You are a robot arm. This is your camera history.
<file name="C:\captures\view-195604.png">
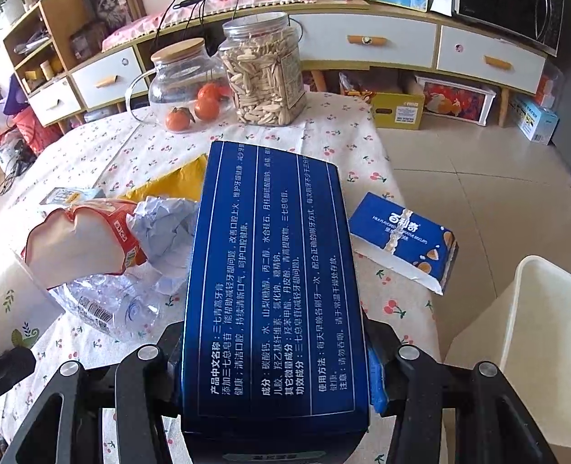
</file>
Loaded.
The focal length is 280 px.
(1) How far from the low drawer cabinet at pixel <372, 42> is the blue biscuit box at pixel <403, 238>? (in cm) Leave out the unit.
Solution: 77.9
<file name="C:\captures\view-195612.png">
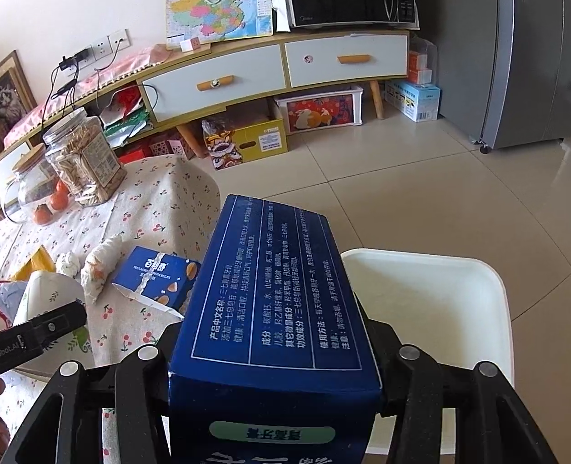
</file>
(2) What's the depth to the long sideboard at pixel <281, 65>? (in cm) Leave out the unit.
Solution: 81.7
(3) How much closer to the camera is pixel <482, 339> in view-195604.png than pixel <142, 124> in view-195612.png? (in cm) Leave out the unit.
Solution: 50.7
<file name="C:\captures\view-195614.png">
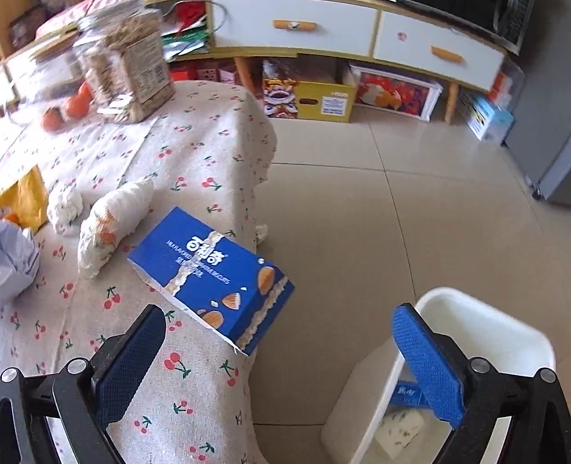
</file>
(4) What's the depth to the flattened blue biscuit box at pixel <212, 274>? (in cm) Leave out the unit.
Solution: 17.0
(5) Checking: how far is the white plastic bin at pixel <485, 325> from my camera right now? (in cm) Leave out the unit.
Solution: 23.3
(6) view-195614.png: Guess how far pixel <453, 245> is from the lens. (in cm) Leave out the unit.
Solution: 59.3
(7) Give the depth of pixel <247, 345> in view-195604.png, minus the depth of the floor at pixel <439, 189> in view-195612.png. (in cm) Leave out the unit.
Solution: -67.7
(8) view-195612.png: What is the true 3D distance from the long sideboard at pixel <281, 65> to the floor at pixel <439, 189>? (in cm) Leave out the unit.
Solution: 64.5
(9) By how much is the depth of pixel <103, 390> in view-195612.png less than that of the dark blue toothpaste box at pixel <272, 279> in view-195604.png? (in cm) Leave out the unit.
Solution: 3.2
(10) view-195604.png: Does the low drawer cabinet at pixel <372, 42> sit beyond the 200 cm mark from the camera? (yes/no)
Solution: no
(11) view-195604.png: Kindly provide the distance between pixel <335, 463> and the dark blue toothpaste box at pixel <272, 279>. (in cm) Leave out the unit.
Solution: 7.6
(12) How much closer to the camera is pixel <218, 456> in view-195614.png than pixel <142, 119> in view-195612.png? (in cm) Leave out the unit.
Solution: 68.8
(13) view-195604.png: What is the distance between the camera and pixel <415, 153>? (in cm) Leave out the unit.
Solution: 77.8
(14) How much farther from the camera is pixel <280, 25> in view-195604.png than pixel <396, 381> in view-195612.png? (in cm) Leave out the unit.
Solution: 20.4
